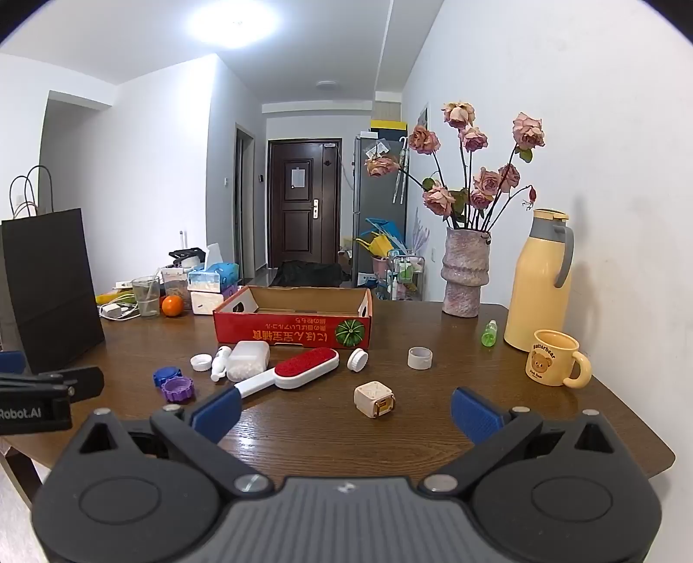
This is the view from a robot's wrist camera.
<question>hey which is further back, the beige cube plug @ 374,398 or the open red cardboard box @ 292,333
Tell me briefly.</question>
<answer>I think the open red cardboard box.</answer>
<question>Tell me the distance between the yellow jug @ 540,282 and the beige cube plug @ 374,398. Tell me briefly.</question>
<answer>436 millimetres or so.</answer>
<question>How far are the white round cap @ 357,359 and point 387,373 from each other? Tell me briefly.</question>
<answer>Looks like 62 millimetres.</answer>
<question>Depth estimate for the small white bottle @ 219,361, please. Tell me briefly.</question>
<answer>Its depth is about 526 millimetres.</answer>
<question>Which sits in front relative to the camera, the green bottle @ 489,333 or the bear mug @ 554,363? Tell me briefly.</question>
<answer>Going with the bear mug.</answer>
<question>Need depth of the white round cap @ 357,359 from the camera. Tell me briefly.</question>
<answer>About 545 millimetres.</answer>
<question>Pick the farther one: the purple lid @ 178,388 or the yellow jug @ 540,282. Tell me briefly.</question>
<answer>Looks like the yellow jug.</answer>
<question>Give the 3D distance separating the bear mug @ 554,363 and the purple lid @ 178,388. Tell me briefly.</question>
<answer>Looks like 645 millimetres.</answer>
